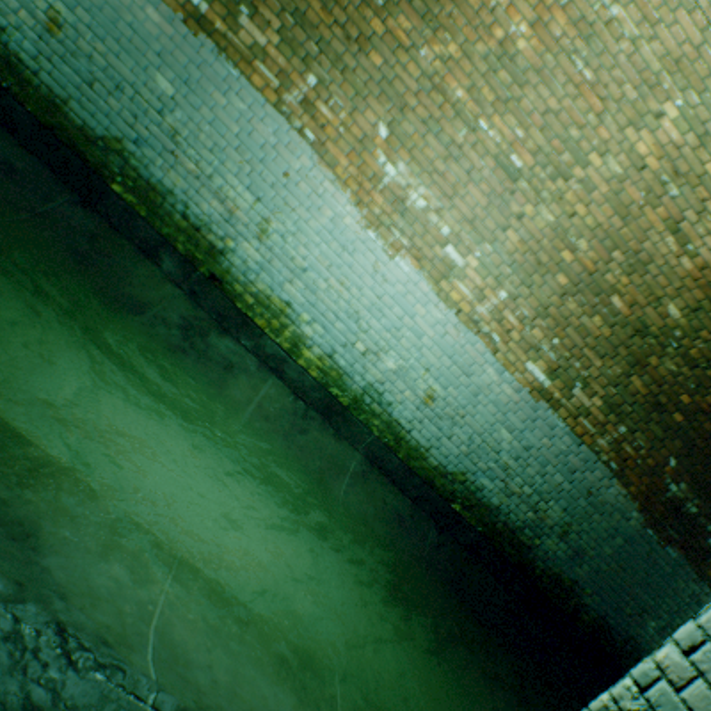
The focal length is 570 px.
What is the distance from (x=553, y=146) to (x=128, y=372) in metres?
4.27

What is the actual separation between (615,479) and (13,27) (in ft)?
25.2

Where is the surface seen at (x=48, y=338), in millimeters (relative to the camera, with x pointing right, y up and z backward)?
(-2195, 102, -4225)

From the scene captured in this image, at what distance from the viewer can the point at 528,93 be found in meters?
5.18

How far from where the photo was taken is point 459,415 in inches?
253

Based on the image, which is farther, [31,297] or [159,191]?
[159,191]

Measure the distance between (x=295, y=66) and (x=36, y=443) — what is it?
13.4ft

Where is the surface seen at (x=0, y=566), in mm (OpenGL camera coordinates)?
(-1242, -748, -2014)

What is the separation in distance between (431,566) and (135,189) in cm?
492

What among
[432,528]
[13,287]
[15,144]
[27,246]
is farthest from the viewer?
[432,528]

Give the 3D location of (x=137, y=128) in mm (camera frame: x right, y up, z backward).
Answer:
(-2045, 2118, -5665)

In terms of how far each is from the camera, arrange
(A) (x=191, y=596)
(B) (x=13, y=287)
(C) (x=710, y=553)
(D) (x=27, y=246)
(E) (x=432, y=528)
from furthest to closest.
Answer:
1. (C) (x=710, y=553)
2. (E) (x=432, y=528)
3. (D) (x=27, y=246)
4. (B) (x=13, y=287)
5. (A) (x=191, y=596)

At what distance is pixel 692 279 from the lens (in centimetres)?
550

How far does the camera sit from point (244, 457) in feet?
16.0

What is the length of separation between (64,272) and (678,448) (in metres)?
6.67

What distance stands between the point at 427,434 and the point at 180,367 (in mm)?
2830

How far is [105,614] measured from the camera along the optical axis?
91.6 inches

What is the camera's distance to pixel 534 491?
6.67m

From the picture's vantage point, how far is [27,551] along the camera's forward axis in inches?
91.5

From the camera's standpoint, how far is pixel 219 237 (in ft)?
19.4

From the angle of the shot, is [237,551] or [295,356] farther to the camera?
[295,356]

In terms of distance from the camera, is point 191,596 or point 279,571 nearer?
point 191,596

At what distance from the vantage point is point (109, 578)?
2.62m
